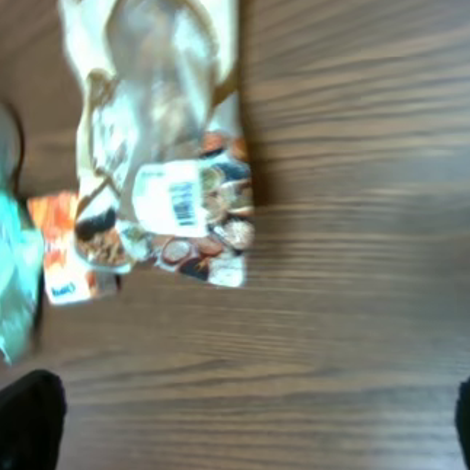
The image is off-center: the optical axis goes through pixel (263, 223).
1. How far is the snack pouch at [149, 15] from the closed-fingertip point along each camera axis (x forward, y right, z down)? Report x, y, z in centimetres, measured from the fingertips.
13.7, -5.6, -13.8
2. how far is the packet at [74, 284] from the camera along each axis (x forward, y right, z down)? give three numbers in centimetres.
30.9, -12.4, 4.0
